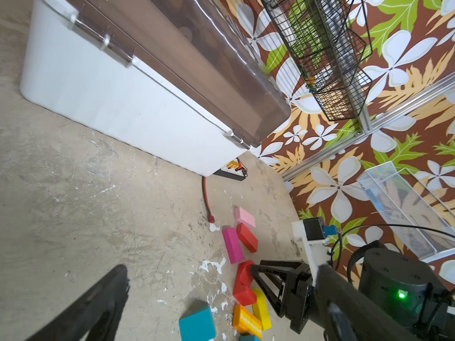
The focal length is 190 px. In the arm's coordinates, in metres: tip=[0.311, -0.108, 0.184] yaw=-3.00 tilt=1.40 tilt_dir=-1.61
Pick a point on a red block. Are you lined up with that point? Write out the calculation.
Red block: at (246, 237)
Where the gripper would land if it went straight down: (79, 338)
Offset right in the image ~ 0.243 m
Offset up in the image ~ 0.186 m
Image right, in the arm's axes = (cos(yaw), sin(yaw)) = (cos(-3.00), sin(-3.00)) = (-0.990, -0.141)
Image up, in the arm's axes = (-sin(yaw), cos(yaw)) = (0.141, -0.990)
Move = offset right * image right + offset up * image up = 0.243 * (-0.990, -0.141) + 0.186 * (0.141, -0.990) = (-0.214, -0.218) m
Target = tip + move = (0.311, -0.108) + (-0.214, -0.218) = (0.097, -0.326) m
Distance to move = sqrt((-0.214)**2 + (-0.218)**2) = 0.305 m
Lined up (within 0.02 m)? 0.305 >= 0.02, so no
